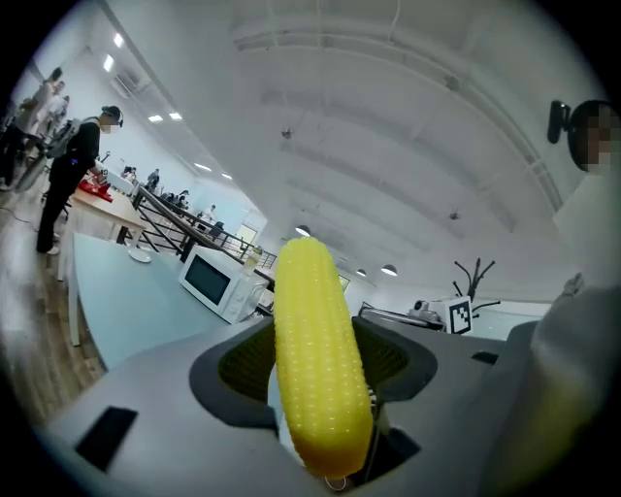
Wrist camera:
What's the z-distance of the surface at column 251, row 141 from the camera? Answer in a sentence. The camera sees the surface at column 251, row 141 at a depth of 2.66 m.
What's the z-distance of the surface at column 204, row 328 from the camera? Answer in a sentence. The camera sees the surface at column 204, row 328 at a depth of 0.49 m.
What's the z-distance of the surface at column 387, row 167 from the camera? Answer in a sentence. The camera sees the surface at column 387, row 167 at a depth of 2.54 m.
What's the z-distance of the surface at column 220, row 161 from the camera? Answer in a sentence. The camera sees the surface at column 220, row 161 at a depth of 2.35 m.
